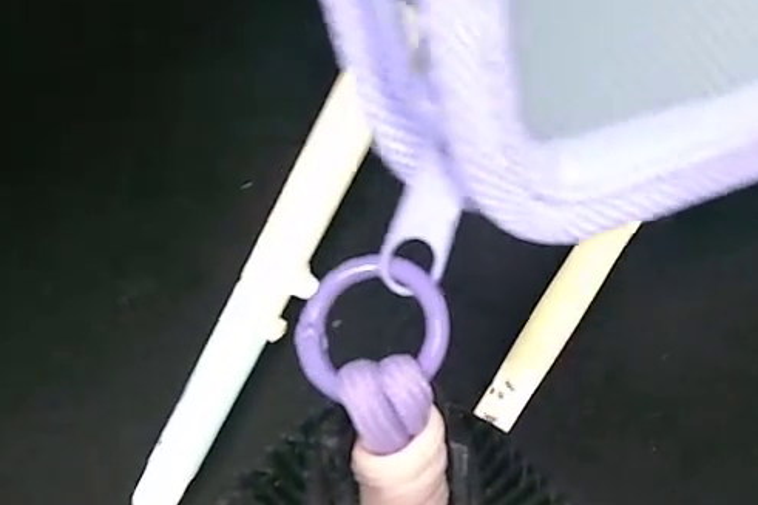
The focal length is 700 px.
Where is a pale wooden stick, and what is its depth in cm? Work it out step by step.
Position in the image: (556, 321)
Edge pixels: (535, 304), (575, 329)
Size in the image = sqrt((575 - 535)^2 + (329 - 304)^2) = 47 px
Actual size ≈ 1.2 cm
Distance from the camera = focal length * actual size / size in the image = 700 * 1.2 / 47 = 17.9 cm
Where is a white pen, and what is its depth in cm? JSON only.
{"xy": [247, 345], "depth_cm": 17.2}
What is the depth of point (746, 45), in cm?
15.8
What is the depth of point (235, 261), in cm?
17.2
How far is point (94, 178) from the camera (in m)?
0.163
